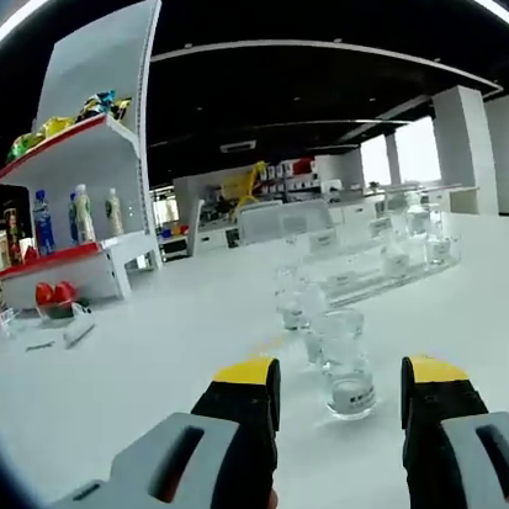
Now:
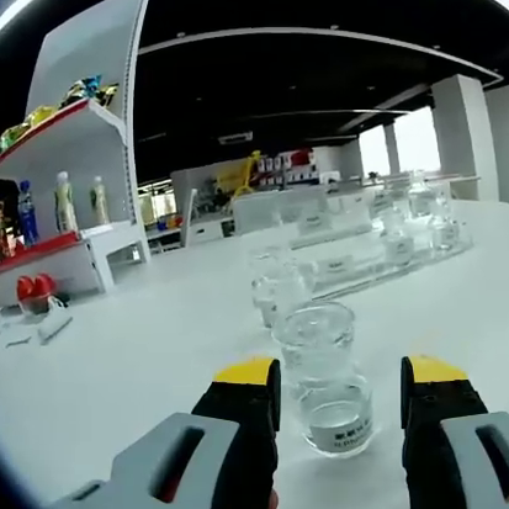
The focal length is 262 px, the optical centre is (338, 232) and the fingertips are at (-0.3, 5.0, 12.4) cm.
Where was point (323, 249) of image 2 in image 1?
[331, 265]
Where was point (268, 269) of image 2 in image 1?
[288, 283]
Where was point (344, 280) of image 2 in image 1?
[347, 291]
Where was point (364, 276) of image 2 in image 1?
[365, 288]
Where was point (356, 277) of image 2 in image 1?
[358, 289]
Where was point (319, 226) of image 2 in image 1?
[329, 245]
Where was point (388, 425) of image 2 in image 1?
[389, 398]
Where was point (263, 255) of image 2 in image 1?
[285, 273]
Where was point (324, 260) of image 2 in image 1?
[333, 275]
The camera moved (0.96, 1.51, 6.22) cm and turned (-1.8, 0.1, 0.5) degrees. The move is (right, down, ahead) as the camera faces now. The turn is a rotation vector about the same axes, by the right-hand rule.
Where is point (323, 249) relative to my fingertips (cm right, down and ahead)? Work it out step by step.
Match in image 1: (331, 265)
Lens distortion: small
Corrected for the turn = (331, 265) rotated by (1.8, -0.1, -0.5) degrees = (331, 257)
Disparity in x = 331 - 323 = 8 px, too small to triangulate
Depth by eye ~ 36.5 cm
Right of the camera = (x - centre x) * depth / focal length = (323 - 338) * 36.5 / 262 = -2.1 cm
Down from the camera = (y - centre y) * depth / focal length = (249 - 232) * 36.5 / 262 = 2.4 cm
Offset = (right, down, depth) - fingertips = (-2.1, 2.4, 36.5) - (-0.3, 5.0, 12.4) = (-1.8, -2.6, 24.1) cm
Would closing now pinch that exact spot? no
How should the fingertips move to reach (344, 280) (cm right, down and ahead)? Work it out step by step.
Match in image 1: (347, 291)
Lens distortion: small
Corrected for the turn = (347, 291) rotated by (1.8, -0.1, -0.5) degrees = (347, 282)
Disparity in x = 347 - 344 = 3 px, too small to triangulate
Depth by eye ~ 35.3 cm
Right of the camera = (x - centre x) * depth / focal length = (344 - 338) * 35.3 / 262 = 0.8 cm
Down from the camera = (y - centre y) * depth / focal length = (280 - 232) * 35.3 / 262 = 6.5 cm
Offset = (right, down, depth) - fingertips = (0.8, 6.5, 35.3) - (-0.3, 5.0, 12.4) = (1.1, 1.5, 22.9) cm
Would closing now pinch that exact spot? no
